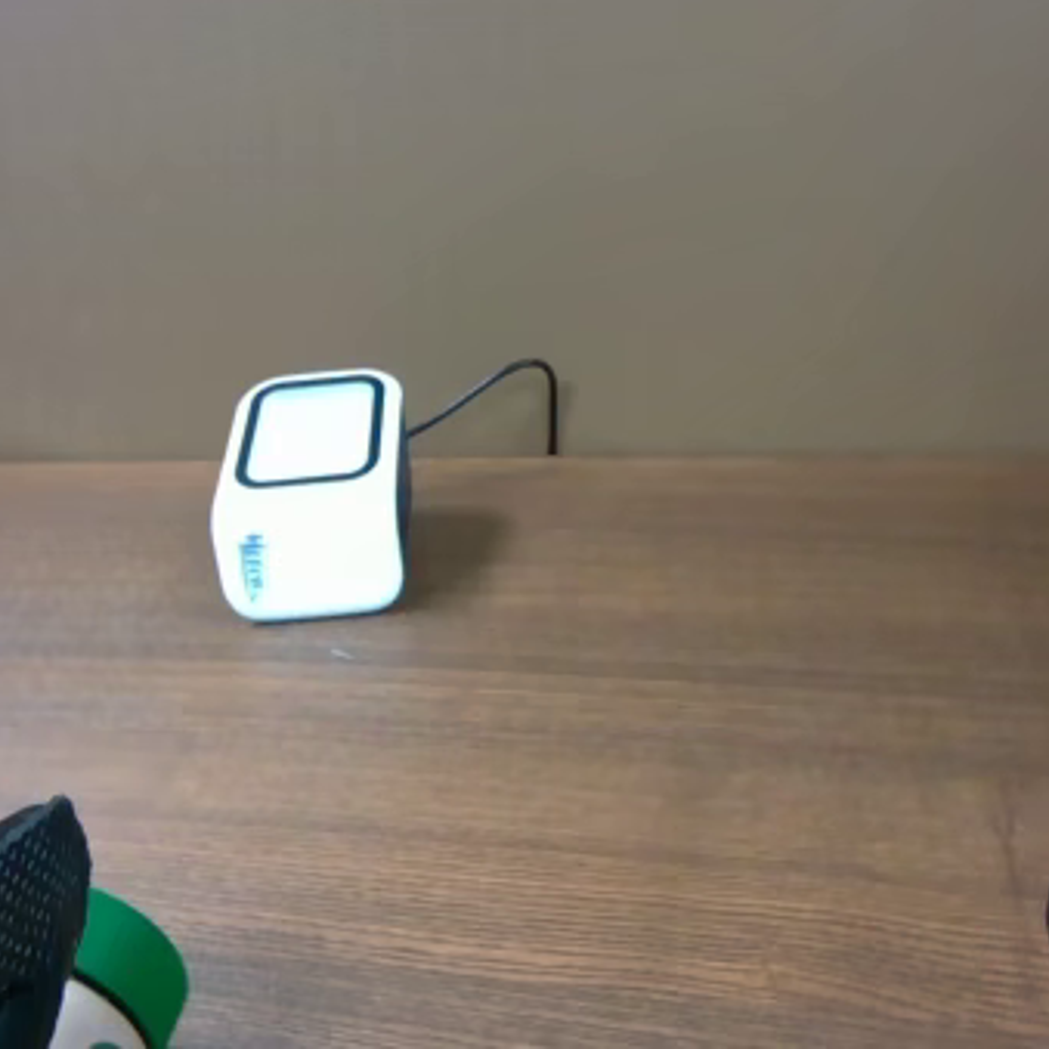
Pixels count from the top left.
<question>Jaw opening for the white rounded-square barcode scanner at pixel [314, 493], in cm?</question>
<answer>approximately 9.3 centimeters</answer>
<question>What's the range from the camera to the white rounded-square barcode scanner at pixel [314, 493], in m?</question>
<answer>approximately 0.482 meters</answer>
